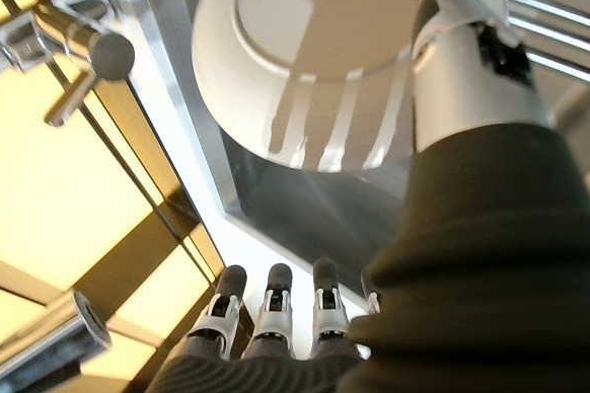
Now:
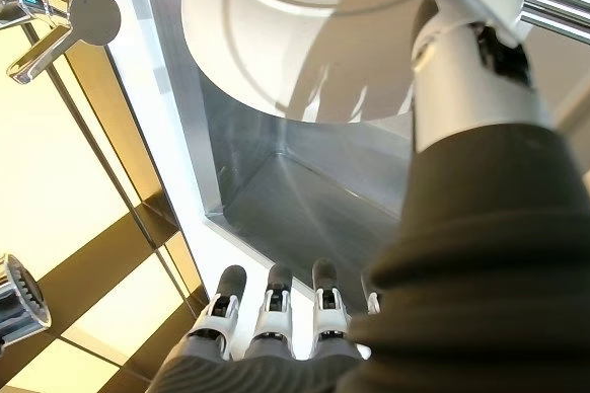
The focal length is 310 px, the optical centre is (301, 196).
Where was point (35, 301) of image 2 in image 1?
[99, 328]
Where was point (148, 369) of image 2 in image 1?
hidden
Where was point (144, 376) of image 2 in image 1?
hidden
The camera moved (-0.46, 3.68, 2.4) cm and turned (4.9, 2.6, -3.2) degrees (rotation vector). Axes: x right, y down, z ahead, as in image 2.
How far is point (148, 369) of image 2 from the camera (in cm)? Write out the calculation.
Match in image 1: hidden, so can't triangulate
Depth ≈ 97.2 cm
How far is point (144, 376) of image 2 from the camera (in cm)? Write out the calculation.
Match in image 1: hidden, so can't triangulate
Depth ≈ 96.1 cm
